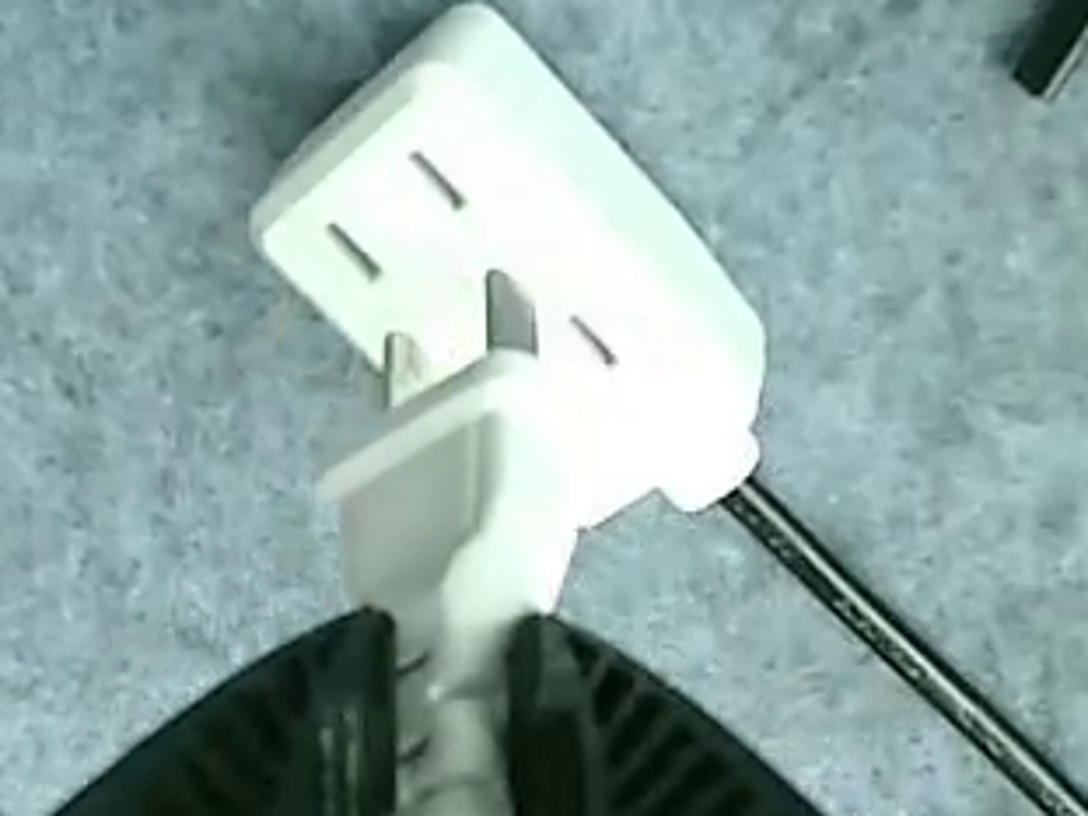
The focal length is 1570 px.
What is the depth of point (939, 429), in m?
0.172
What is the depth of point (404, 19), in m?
0.160
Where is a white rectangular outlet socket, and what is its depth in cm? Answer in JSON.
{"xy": [463, 169], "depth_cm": 14.4}
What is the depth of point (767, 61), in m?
0.156
